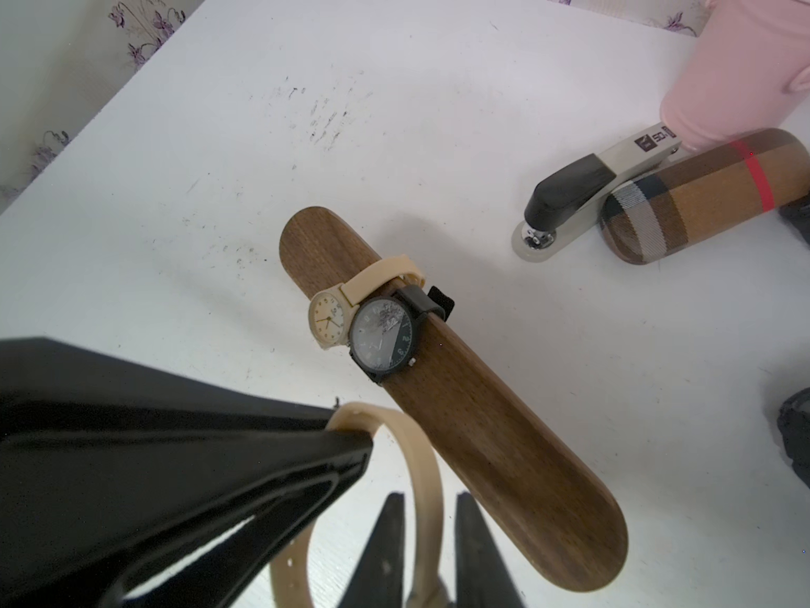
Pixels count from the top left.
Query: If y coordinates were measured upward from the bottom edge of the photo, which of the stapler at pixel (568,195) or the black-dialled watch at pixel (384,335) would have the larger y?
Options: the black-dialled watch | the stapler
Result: the stapler
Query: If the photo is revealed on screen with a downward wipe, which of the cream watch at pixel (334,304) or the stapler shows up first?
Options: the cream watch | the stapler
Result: the stapler
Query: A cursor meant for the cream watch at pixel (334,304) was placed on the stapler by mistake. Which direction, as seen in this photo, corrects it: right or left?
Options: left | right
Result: left
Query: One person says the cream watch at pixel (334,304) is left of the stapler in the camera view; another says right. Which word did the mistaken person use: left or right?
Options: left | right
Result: right
